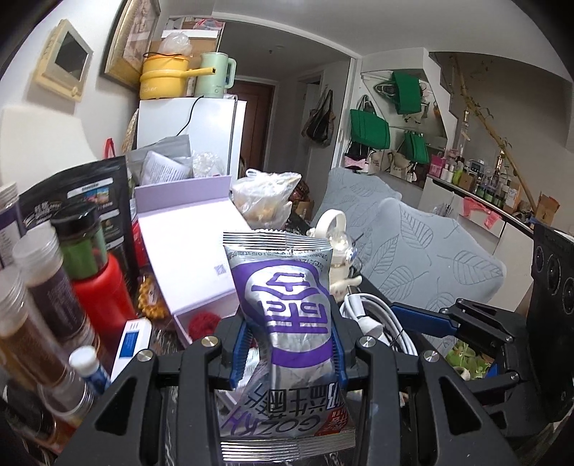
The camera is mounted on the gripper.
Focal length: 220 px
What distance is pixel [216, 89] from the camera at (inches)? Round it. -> 31
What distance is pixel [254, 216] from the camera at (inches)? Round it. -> 21
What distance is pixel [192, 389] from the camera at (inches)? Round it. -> 2
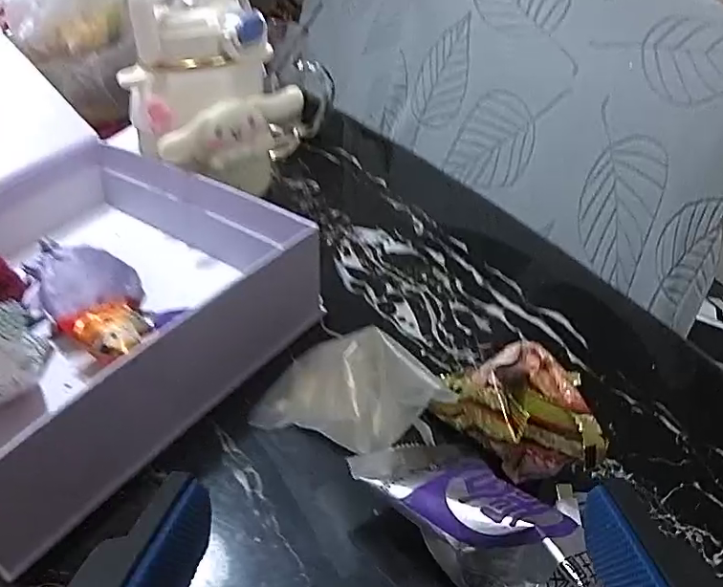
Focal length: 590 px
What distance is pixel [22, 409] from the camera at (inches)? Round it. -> 10
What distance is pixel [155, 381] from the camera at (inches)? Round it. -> 9
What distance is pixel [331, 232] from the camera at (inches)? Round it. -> 16
